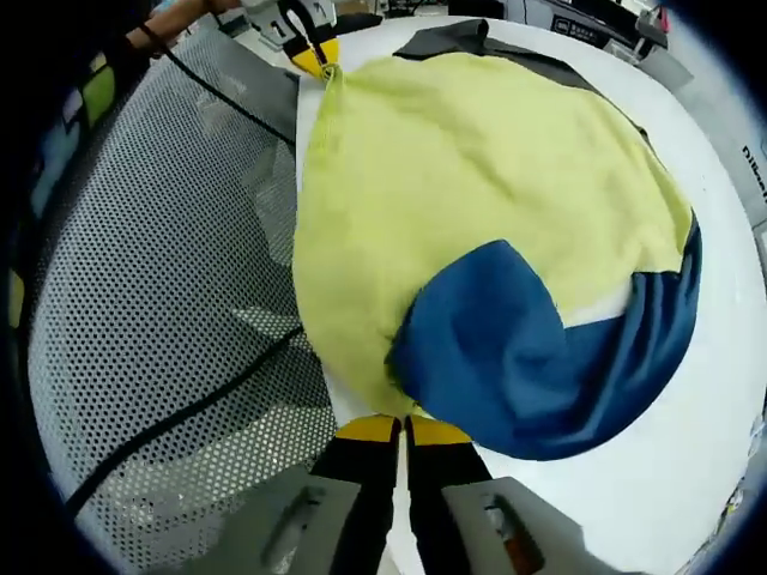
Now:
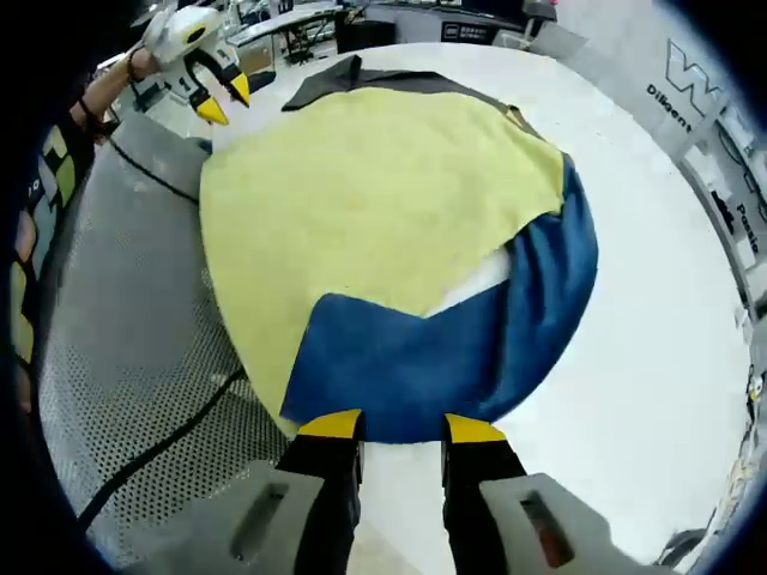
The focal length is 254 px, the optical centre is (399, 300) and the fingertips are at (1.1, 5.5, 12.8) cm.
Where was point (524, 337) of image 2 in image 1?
[618, 383]
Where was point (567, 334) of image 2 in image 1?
[651, 396]
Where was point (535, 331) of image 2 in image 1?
[626, 381]
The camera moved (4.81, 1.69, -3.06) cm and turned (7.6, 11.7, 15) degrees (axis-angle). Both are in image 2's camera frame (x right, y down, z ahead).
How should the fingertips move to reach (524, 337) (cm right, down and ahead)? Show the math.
In image 1: (618, 383)
Lens distortion: too large to triangulate
Depth by eye ≈ 15.4 cm
Right of the camera ≈ 8.4 cm
Down from the camera ≈ 2.5 cm
Offset = (right, down, depth) − fingertips = (8.4, 2.5, 15.4) − (1.1, 5.5, 12.8) = (7.3, -3.0, 2.6) cm
Between the fingers? no
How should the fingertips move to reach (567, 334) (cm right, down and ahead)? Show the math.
In image 1: (651, 396)
Lens distortion: too large to triangulate
Depth by eye ≈ 15.4 cm
Right of the camera ≈ 12.2 cm
Down from the camera ≈ 2.5 cm
Offset = (right, down, depth) − fingertips = (12.2, 2.5, 15.4) − (1.1, 5.5, 12.8) = (11.1, -3.0, 2.6) cm
Between the fingers? no
